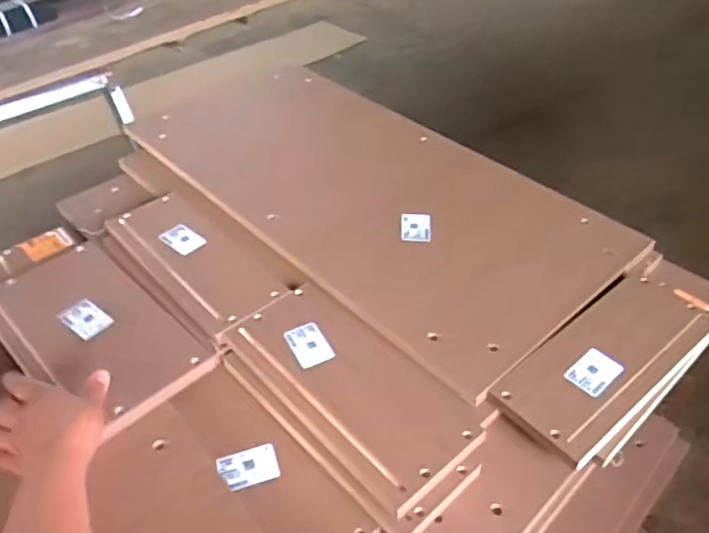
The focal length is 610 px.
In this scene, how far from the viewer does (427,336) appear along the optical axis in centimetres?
71.4

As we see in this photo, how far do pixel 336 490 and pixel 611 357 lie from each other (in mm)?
336

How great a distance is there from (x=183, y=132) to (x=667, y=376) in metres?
0.826

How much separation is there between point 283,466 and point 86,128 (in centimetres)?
202.0

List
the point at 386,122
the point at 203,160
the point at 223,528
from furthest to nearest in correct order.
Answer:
1. the point at 386,122
2. the point at 203,160
3. the point at 223,528

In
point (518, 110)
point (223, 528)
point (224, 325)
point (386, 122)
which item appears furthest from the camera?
point (518, 110)

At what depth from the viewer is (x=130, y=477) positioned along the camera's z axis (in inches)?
23.41

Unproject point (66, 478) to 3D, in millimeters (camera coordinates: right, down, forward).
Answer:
(-217, 159, 460)

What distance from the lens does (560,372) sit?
673 mm

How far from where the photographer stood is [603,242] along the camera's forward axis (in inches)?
32.59

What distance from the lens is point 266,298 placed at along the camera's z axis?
0.761m

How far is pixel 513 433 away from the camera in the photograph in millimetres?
649

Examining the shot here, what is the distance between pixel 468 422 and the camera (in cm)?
63.2

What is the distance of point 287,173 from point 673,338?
0.588m

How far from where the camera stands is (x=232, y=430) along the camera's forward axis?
0.655 meters

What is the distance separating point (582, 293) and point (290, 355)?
1.219 feet

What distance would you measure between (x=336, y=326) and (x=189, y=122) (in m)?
0.565

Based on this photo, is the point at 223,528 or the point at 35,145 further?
the point at 35,145

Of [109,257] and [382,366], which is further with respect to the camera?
[109,257]

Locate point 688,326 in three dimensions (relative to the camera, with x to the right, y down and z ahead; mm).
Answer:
(394, 70, 719)

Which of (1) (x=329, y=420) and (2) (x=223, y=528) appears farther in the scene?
(1) (x=329, y=420)

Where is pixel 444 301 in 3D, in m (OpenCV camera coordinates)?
(0.112, 0.044, 0.757)

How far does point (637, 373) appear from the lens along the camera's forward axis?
0.664 metres
